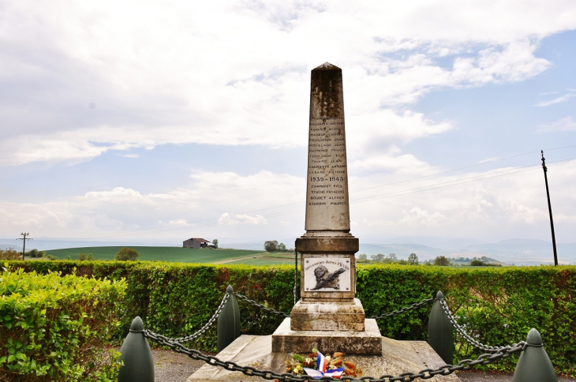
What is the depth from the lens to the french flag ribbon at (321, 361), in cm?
523.4
